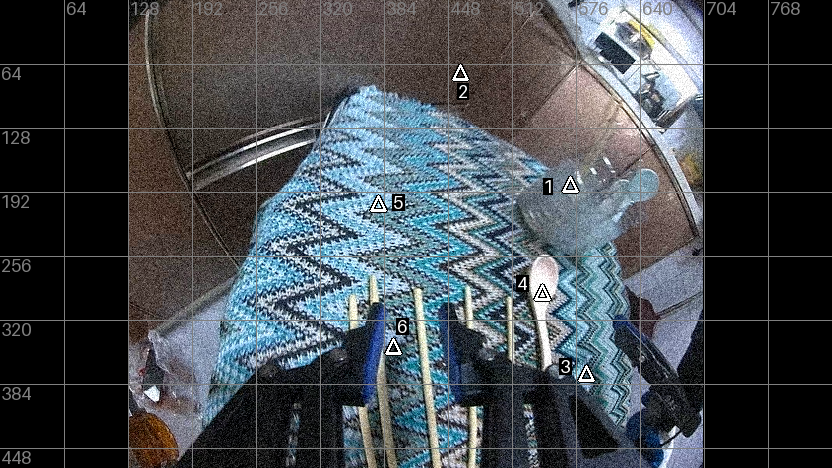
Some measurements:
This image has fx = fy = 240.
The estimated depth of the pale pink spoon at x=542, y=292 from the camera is 8.5 inches.
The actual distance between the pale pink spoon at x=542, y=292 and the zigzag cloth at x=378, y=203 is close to 7.3 inches.
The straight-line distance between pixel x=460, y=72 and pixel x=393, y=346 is 18.2 inches.
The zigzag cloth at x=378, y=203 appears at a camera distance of 8.0 inches.
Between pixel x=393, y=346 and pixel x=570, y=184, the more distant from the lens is pixel x=570, y=184.
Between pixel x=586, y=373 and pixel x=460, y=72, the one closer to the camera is pixel x=586, y=373.
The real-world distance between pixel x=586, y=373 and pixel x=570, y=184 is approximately 9.2 inches.
